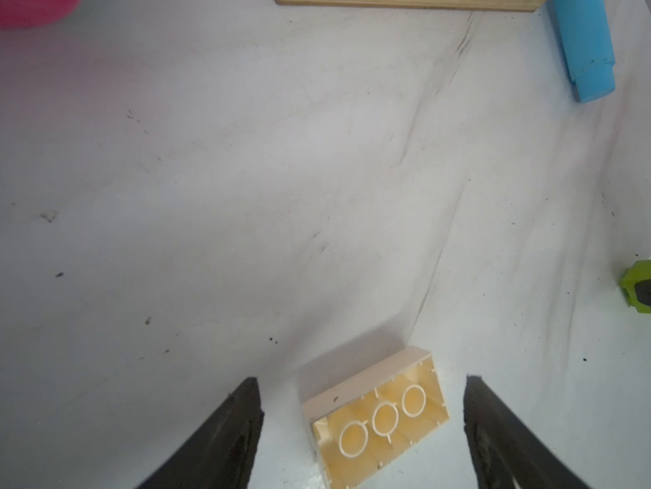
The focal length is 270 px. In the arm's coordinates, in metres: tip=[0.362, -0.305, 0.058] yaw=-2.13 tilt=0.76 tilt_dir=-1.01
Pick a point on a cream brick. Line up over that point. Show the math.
Cream brick: pixel (378, 417)
Spot straight below the gripper: (329, 364)
Error right in the image: about 0.018 m
Error up in the image: about -0.018 m
Image right, in the arm's axes = (cos(yaw), sin(yaw)) = (cos(-2.13), sin(-2.13)) = (-0.531, -0.848)
Image up, in the arm's axes = (-sin(yaw), cos(yaw)) = (0.848, -0.531)
Move = error right * image right + error up * image up = 0.018 * (-0.531, -0.848) + (-0.018) * (0.848, -0.531) = (-0.025, -0.006) m
Goal = tip + move = (0.362, -0.305) + (-0.025, -0.006) = (0.337, -0.311) m
Distance to move = sqrt((-0.025)^2 + (-0.006)^2) = 0.026 m
Lined up to begin with (within 0.02 m)? 0.026 >= 0.02, so no
